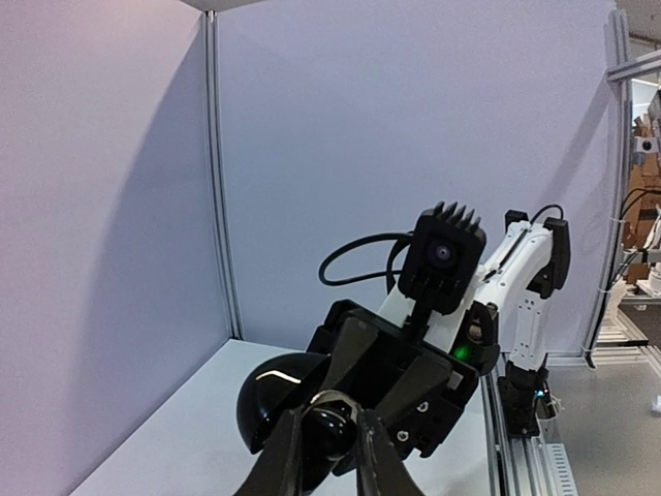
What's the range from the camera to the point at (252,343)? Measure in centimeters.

roughly 97.9 centimeters

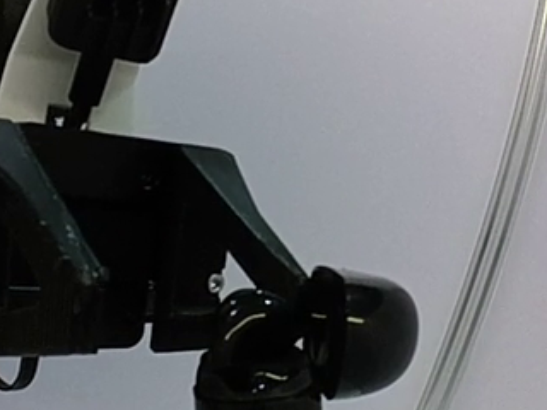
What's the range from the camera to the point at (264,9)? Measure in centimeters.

roughly 58.6 centimeters

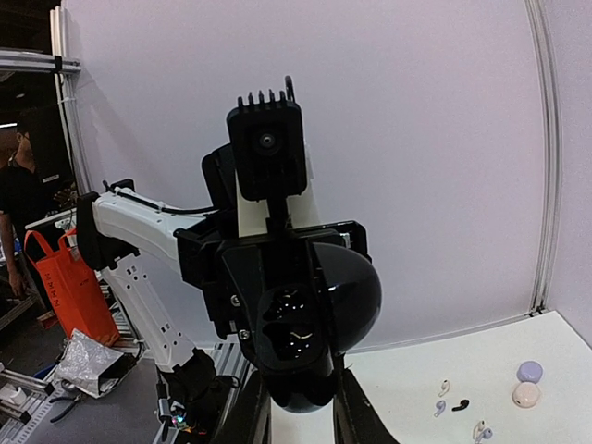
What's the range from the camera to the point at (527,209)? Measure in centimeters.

roughly 55.8 centimeters

